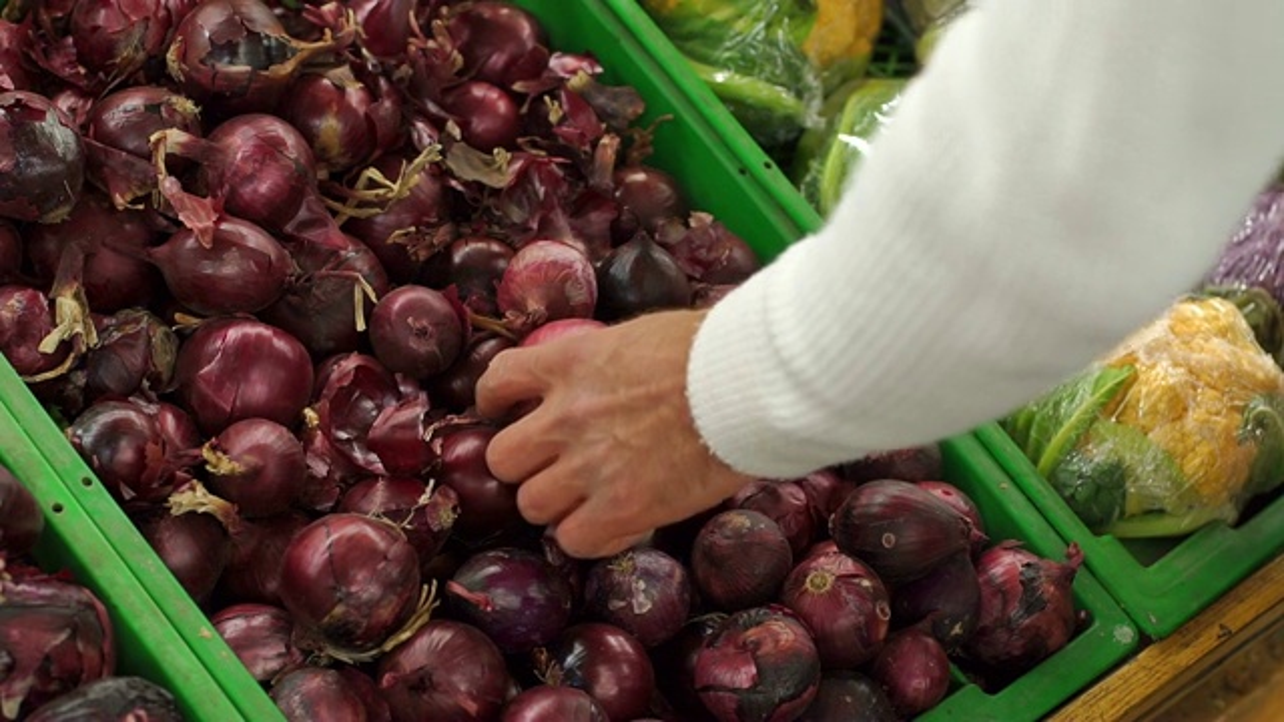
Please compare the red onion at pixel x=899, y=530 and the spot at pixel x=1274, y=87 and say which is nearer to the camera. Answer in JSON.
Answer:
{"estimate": "spot at pixel x=1274, y=87"}
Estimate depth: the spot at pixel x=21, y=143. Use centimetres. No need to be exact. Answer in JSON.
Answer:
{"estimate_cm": 97}
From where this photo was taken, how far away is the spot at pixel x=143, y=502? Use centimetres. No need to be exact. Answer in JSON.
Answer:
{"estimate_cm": 96}
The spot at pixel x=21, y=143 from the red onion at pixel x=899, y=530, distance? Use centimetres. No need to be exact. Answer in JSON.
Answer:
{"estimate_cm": 43}
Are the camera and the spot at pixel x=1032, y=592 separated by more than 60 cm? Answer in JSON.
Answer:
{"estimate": true}
